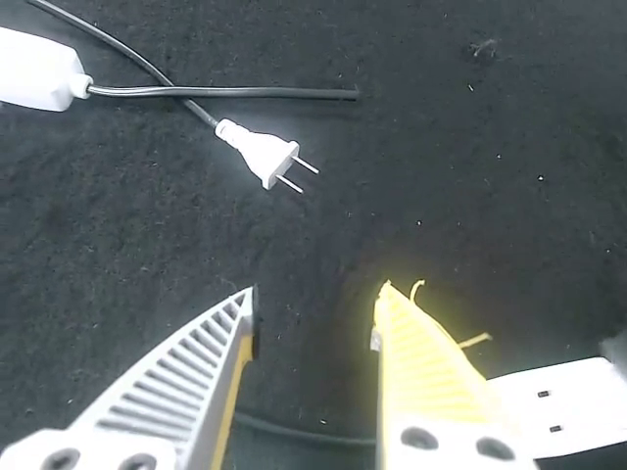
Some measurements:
<question>What depth does the camera see the point at (254, 379) at? No need to be exact. Don't use digits.</question>
<answer>seven inches</answer>
<question>How far does the camera sit from the point at (454, 91)? No need to be exact. Don't use digits.</question>
<answer>ten inches</answer>
<question>Are the camera and the white block @ (34, 71) separated by more than 5 inches?</question>
<answer>yes</answer>
<question>Please tell me the depth of the desk @ (470, 176) as seen from the camera. No need to be exact. Don't use digits.</question>
<answer>nine inches</answer>
<question>Work out whether the point at (203, 436) or the point at (124, 29) is the more distant one.</question>
<answer>the point at (124, 29)</answer>
